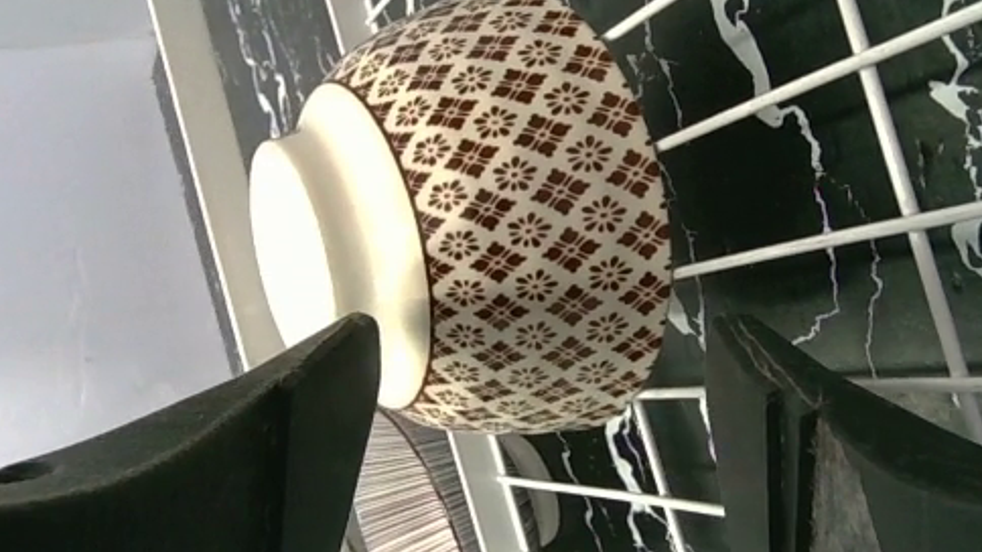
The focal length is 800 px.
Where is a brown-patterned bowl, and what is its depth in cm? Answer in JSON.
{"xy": [465, 191], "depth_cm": 15.1}
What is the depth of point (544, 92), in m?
0.158
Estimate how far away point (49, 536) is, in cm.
5.4
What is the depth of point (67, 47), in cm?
83.2
